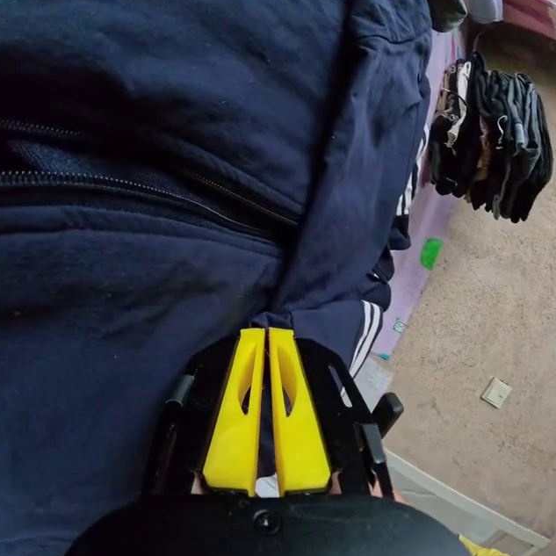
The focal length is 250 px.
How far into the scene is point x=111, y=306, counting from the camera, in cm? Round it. Around 7 centimetres.
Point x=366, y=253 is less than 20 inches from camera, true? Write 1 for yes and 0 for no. 1
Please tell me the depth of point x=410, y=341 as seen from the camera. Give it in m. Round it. About 0.91 metres.
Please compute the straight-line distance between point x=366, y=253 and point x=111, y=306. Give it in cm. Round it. Estimated: 23 centimetres.
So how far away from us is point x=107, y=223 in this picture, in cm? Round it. Depth: 6 centimetres.
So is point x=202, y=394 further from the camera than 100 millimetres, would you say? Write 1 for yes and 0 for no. 0
